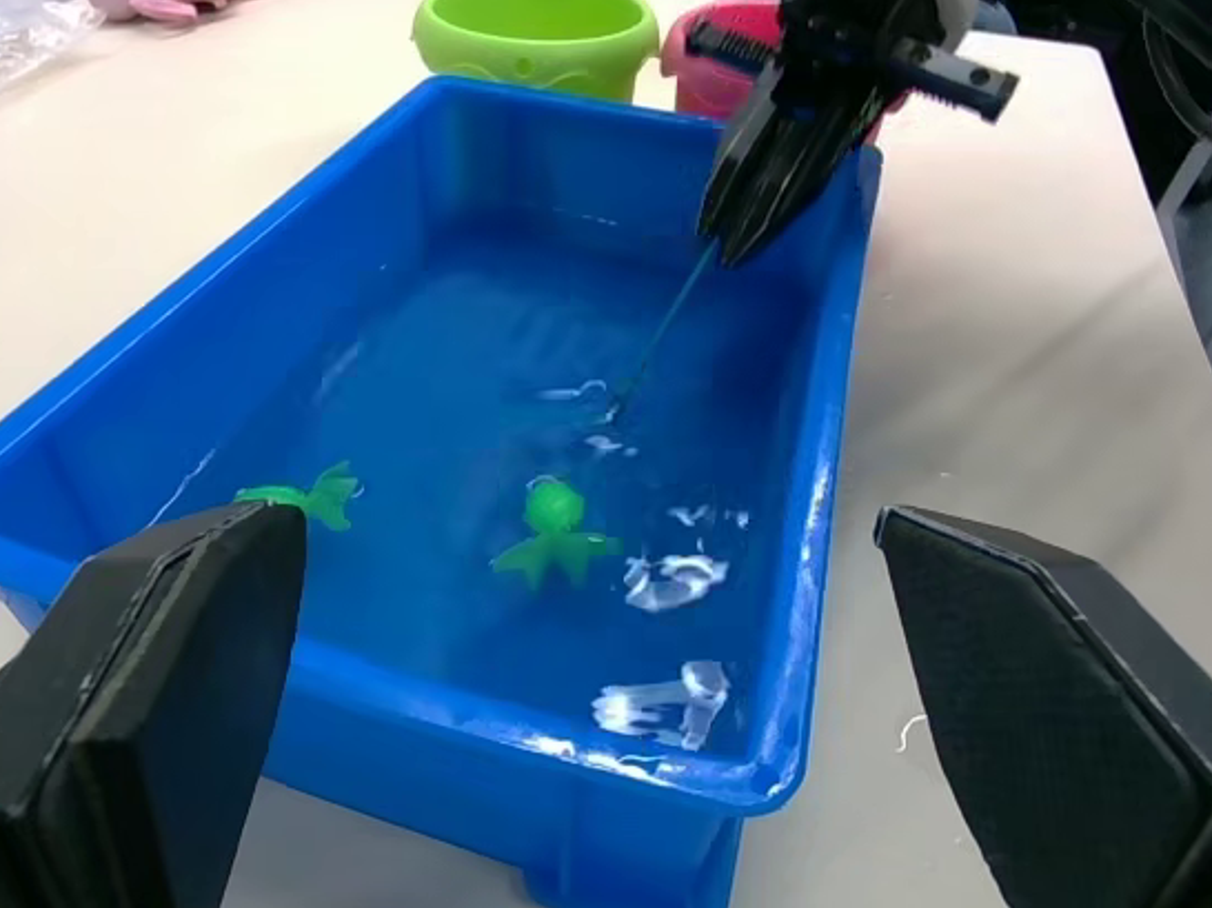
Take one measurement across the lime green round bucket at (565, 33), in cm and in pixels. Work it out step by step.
Physical span: about 12.2 cm
Opposite edges: (418, 11), (657, 48)
Apparent span = sqrt((657 - 418)^2 + (48 - 11)^2) = 242 px
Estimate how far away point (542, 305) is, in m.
0.386
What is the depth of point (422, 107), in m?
0.371
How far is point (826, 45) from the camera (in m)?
0.285
